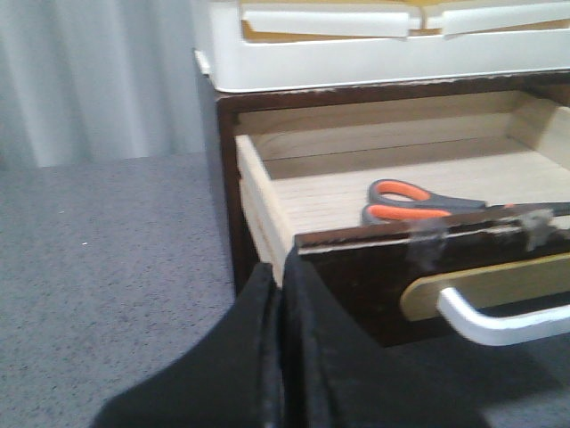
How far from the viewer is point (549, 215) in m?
0.22

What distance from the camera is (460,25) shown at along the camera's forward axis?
344mm

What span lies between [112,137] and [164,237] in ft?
0.97

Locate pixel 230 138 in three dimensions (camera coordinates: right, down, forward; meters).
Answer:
(-0.044, -0.044, 0.343)

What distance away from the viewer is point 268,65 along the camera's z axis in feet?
1.07

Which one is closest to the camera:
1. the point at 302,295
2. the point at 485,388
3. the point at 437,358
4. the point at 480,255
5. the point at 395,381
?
the point at 395,381

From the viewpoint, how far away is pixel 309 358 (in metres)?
0.07

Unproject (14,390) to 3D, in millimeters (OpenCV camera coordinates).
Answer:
(-214, 155, 346)

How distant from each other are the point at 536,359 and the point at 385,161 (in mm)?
209

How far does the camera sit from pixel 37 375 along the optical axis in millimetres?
358

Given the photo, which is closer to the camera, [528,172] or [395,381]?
[395,381]

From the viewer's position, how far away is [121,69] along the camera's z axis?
0.70 metres

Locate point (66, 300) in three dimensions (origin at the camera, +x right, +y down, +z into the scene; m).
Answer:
(-0.220, 0.107, 0.441)

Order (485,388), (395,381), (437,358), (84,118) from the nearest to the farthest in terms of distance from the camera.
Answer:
1. (395,381)
2. (485,388)
3. (437,358)
4. (84,118)

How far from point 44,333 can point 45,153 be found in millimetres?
431

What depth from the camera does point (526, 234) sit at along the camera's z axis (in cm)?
21.7

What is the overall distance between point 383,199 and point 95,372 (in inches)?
10.75

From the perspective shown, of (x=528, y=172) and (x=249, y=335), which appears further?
(x=528, y=172)

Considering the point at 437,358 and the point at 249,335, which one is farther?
the point at 437,358

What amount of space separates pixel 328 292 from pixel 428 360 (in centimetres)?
31.4

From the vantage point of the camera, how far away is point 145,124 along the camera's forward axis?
0.76m

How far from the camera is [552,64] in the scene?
1.254ft

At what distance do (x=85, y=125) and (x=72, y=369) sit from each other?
47.7 cm
